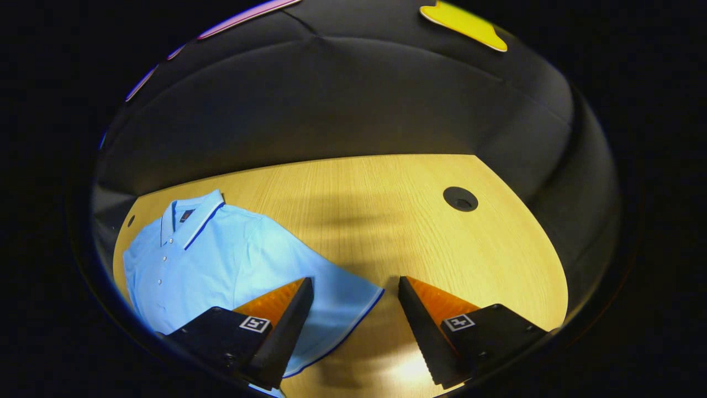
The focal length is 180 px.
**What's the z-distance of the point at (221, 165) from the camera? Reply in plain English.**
It's 10.6 inches away.

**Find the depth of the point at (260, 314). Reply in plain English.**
3.0 inches or so.

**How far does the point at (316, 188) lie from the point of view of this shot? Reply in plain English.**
Looks like 9.6 inches.

